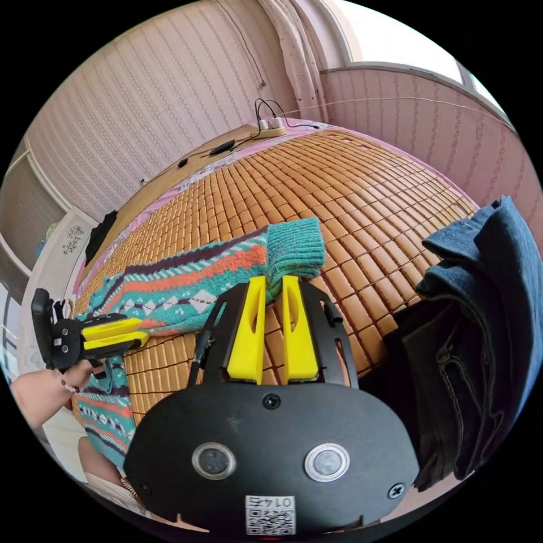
Which one is more in the foreground, the point at (178, 147) or the point at (159, 337)?
the point at (159, 337)
Camera-to-point at (183, 332) range?
24.6 cm
how far is the point at (178, 147) from the point at (159, 337) in real life
189.7 cm
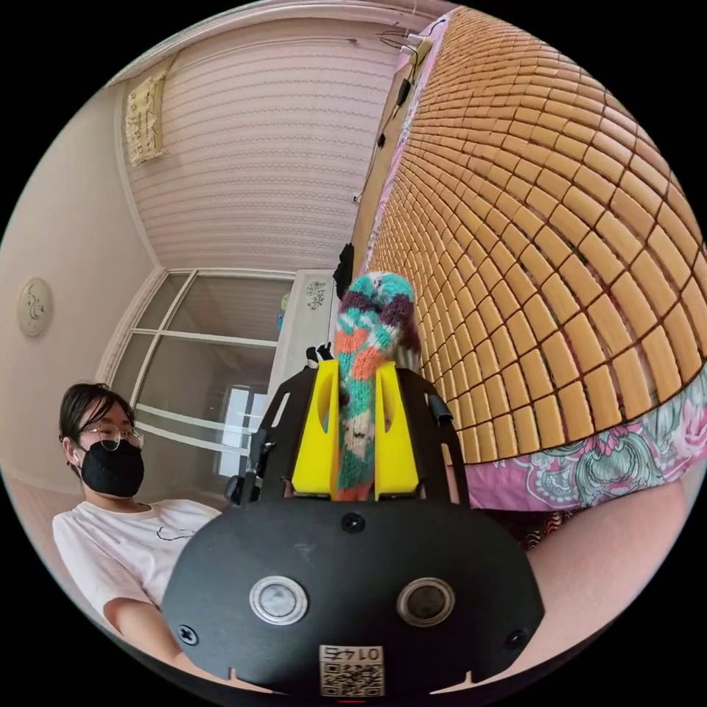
Which one is more in the foreground, the point at (300, 191) or the point at (292, 260)?
the point at (300, 191)
Camera-to-point at (308, 284) range?
223.2 cm
how far is the point at (290, 266) from the point at (308, 284) in real life
39.2 cm
